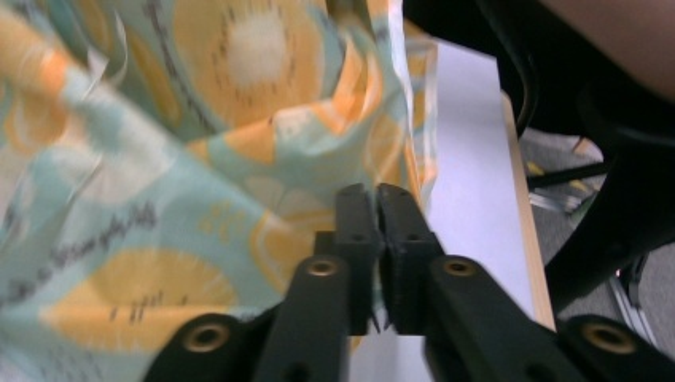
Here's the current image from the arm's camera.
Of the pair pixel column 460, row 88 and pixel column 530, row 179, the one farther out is pixel column 530, row 179.
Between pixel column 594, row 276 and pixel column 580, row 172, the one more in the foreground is pixel column 594, row 276.
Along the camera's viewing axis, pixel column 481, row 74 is 33.2 cm out.
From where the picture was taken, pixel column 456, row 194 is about 22.1 cm away.
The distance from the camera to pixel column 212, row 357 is 5.2 cm.
